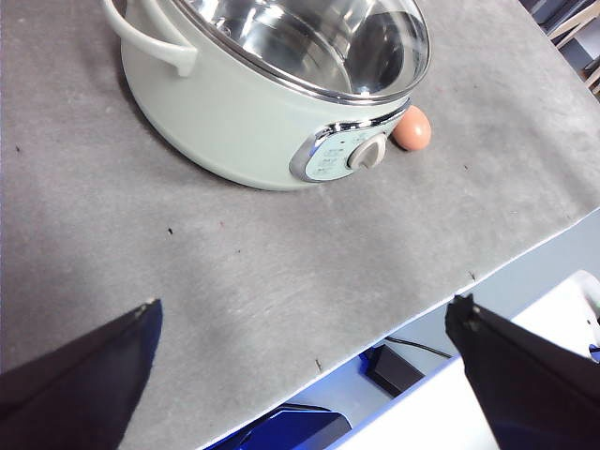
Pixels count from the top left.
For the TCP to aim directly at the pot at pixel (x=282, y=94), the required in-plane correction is two centimetres left and five centimetres up.
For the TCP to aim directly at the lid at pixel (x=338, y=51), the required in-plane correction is three centimetres right and nine centimetres up.
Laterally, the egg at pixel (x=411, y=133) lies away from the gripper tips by twelve centimetres right.
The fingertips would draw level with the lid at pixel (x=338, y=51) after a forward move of thirty-eight centimetres.
